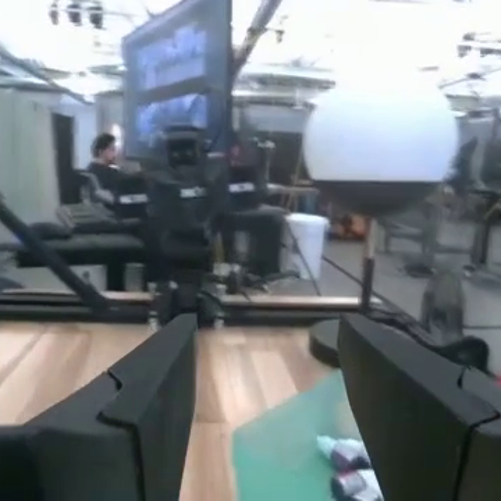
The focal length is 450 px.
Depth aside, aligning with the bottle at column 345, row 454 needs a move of 0.096 metres right and 0.253 metres down.
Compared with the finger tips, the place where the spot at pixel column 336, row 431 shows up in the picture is lower.
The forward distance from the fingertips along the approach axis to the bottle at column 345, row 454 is 0.217 metres.
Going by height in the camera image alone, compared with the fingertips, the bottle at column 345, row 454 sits lower.
